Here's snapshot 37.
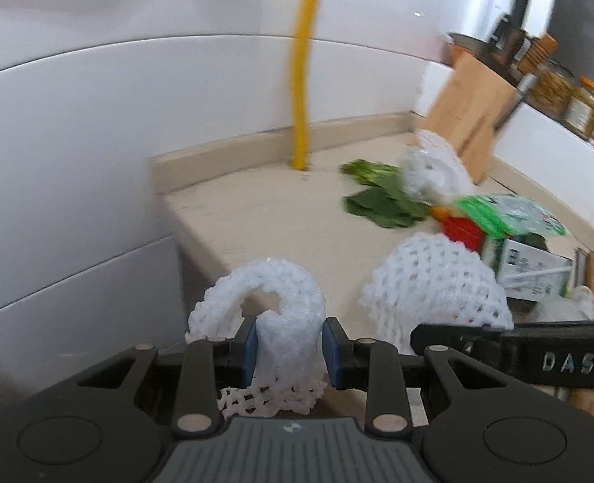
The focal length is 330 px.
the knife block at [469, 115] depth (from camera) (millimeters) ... 477
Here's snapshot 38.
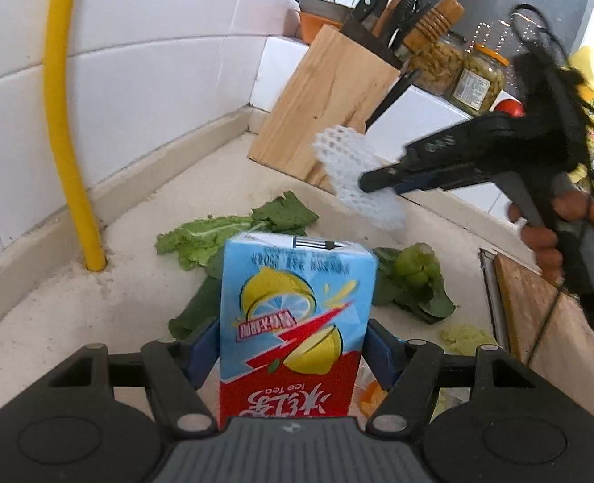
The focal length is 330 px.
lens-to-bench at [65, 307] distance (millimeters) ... 210
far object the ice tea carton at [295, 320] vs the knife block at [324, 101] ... knife block
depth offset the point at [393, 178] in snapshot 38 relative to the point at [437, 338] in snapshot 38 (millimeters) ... -57
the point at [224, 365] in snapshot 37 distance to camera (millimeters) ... 98
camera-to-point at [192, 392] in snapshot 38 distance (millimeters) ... 69
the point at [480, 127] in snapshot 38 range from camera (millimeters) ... 179
